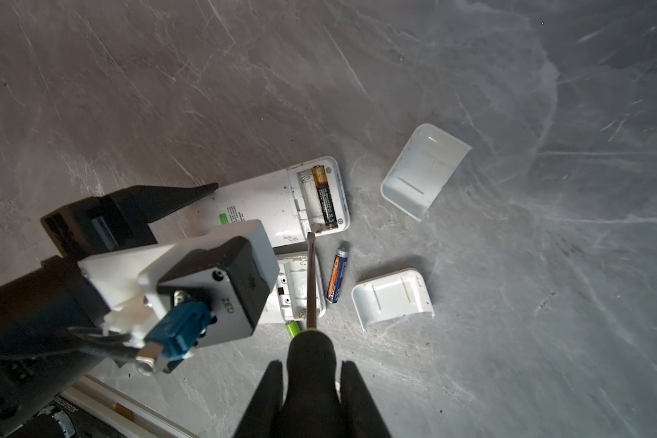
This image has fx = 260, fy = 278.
Q1. Would cropping away the left half of the photo leave the white lid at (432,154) in it?
A1. yes

Q2. To find the white lid in a copy of this photo rotated 180 degrees, should you look on the left or right?
A2. left

